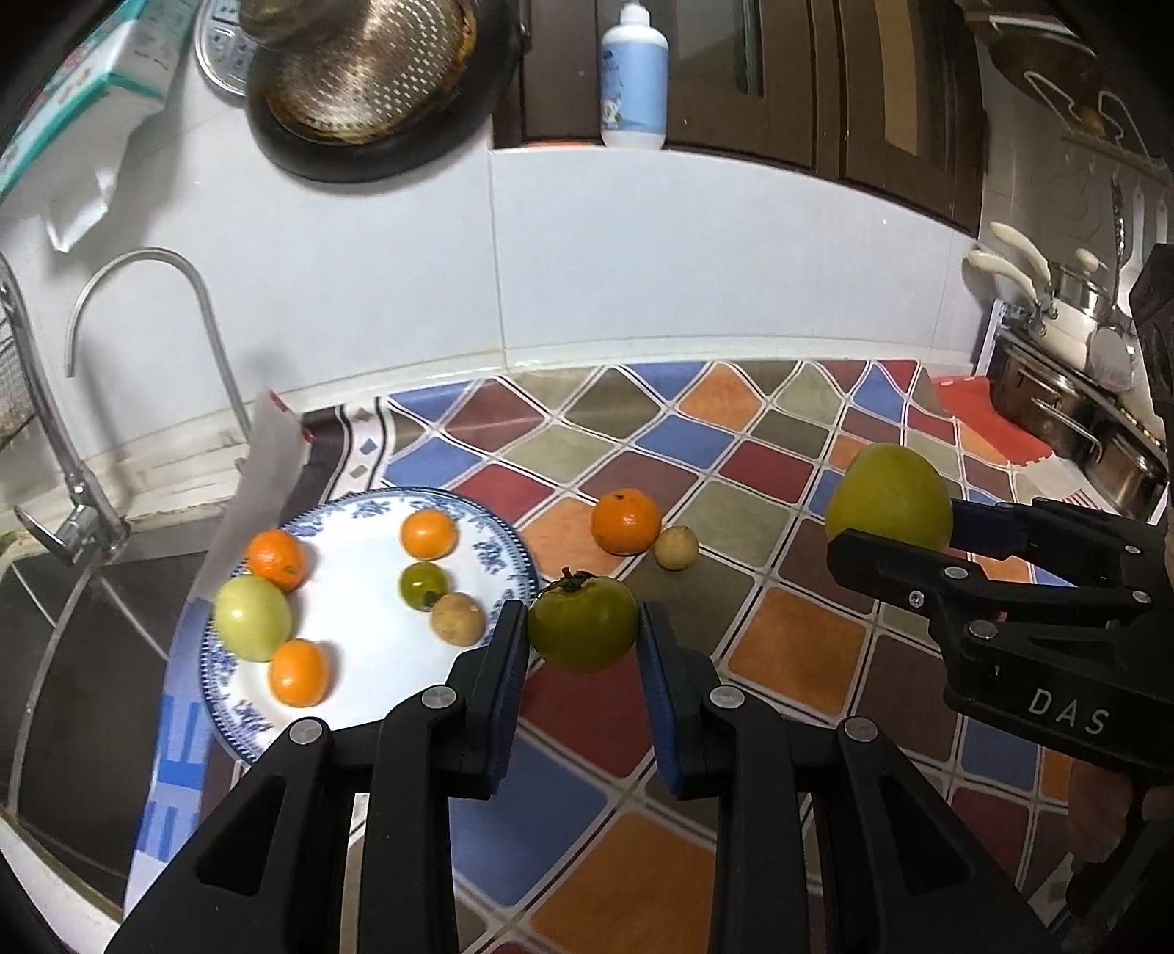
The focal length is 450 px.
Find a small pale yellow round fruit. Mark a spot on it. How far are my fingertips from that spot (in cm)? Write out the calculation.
Where the fingertips would meet: pixel (581, 615), depth ≈ 13.1 cm
Small pale yellow round fruit: pixel (676, 547), depth ≈ 25.5 cm
Forward = object depth - fingertip depth = 25.5 - 13.1 = 12.4 cm
Right of the fingertips ≈ 5.4 cm
Down from the fingertips ≈ -0.6 cm
Straight-line distance = sqrt(forward^2 + right^2 + down^2) = sqrt(12.4^2 + 5.4^2 + (-0.6)^2) = 13.5 cm
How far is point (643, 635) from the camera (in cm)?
10.8
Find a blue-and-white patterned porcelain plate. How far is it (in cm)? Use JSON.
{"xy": [507, 544], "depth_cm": 26.9}
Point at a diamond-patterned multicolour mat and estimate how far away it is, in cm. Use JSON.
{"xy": [734, 507], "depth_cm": 31.2}
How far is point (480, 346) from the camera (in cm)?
39.2
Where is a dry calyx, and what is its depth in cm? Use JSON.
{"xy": [574, 581], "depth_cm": 12.2}
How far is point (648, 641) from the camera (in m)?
0.101
